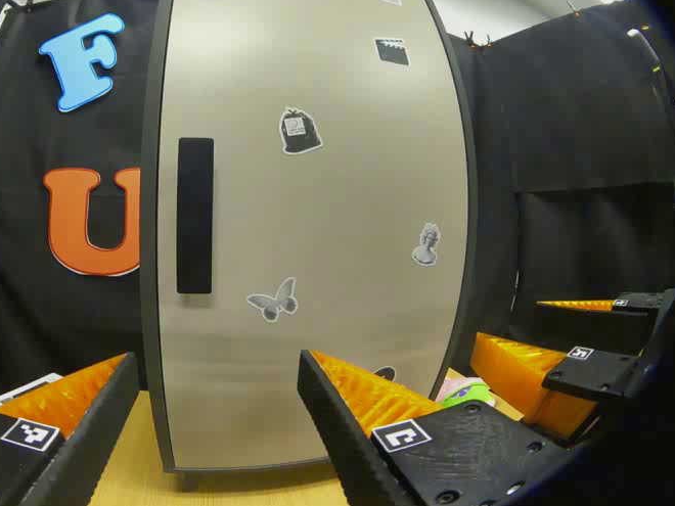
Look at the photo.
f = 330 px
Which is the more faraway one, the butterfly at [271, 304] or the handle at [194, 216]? That would be the butterfly.
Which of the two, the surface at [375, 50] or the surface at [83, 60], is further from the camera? It's the surface at [83, 60].
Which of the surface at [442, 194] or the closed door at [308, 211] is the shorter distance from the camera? The closed door at [308, 211] is closer to the camera.
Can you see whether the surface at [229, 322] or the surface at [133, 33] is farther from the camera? The surface at [133, 33] is the more distant one.
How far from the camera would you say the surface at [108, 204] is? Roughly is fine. Around 23 inches.
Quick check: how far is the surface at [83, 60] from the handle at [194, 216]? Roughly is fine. approx 30 inches
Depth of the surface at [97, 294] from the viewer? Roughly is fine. Roughly 23 inches.
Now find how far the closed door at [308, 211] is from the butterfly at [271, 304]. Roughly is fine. 4 inches or so.
